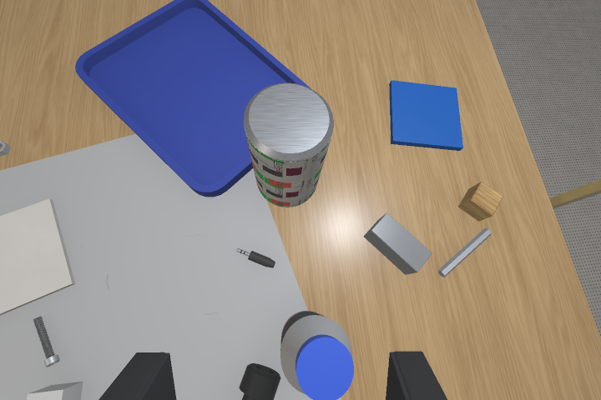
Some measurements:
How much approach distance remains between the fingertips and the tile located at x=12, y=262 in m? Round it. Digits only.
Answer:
0.17
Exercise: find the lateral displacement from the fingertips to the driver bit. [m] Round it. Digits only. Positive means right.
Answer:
+0.17
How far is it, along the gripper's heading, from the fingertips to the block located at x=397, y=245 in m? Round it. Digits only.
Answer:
0.19
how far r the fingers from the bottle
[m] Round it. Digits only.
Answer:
0.06
